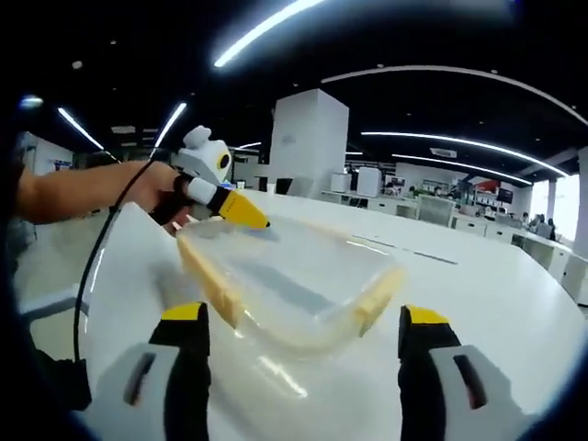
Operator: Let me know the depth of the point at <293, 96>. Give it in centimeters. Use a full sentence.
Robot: Measured from the camera, the point at <293, 96> is 309.5 centimeters away.
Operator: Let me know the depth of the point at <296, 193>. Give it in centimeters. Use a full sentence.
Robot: Measured from the camera, the point at <296, 193> is 209.5 centimeters away.
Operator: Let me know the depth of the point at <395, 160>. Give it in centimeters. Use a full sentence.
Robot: Measured from the camera, the point at <395, 160> is 544.3 centimeters away.
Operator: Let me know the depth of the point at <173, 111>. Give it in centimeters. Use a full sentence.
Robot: Measured from the camera, the point at <173, 111> is 339.9 centimeters away.
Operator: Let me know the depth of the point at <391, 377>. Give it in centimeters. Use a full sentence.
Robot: Measured from the camera, the point at <391, 377> is 10.7 centimeters away.
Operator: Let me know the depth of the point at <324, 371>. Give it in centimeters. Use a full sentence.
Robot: Measured from the camera, the point at <324, 371> is 11.9 centimeters away.
